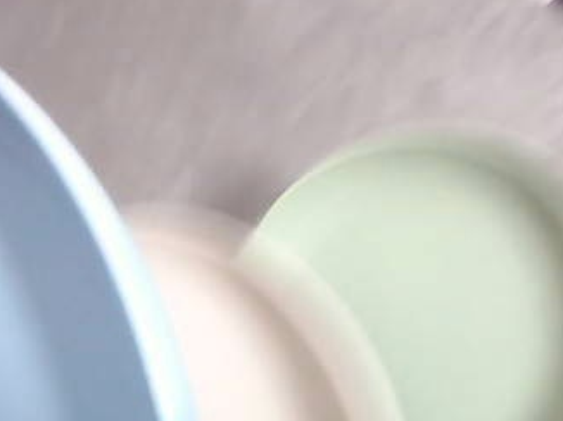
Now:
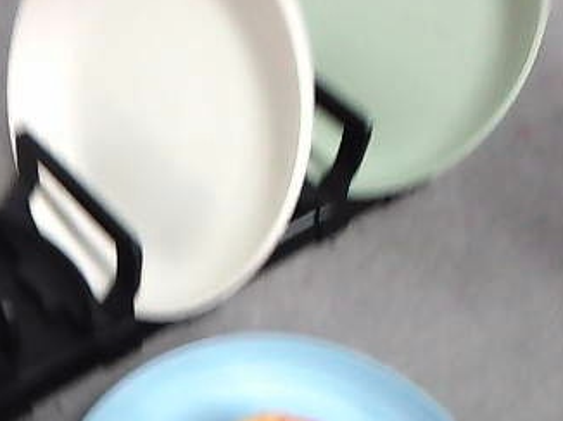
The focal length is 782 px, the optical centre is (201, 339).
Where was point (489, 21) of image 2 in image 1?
[508, 397]
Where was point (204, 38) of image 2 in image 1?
[221, 417]
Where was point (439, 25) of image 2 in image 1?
[451, 376]
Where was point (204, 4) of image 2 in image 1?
[229, 384]
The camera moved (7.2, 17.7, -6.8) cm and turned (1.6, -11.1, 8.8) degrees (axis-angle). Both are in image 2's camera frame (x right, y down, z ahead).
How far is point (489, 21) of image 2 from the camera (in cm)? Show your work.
In image 1: (508, 397)
Lens distortion: small
Without the rotation = (508, 397) rotated by (-1.6, 11.1, -8.8) degrees = (708, 361)
Shift in y = 361 - 21 = 340 px
Pixels from centre = 361 - 339 = 22 px
Depth = (focal length × move down - pixels from centre × move ahead) / shift = (782 × 17.7 - 22 × (-6.8)) / 340 = (13841.4 - (-149.6)) / 340 = 13991 / 340 = 41.1 cm
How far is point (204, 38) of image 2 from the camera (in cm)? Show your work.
In image 1: (221, 417)
Lens distortion: small
Without the rotation = (221, 417) rotated by (-1.6, 11.1, -8.8) degrees = (389, 425)
Shift in y = 425 - 38 = 387 px
Pixels from centre = 425 - 339 = 86 px
Depth = (focal length × move down - pixels from centre × move ahead) / shift = (782 × 17.7 - 86 × (-6.8)) / 387 = (13841.4 - (-584.8)) / 387 = 14426.2 / 387 = 37.3 cm
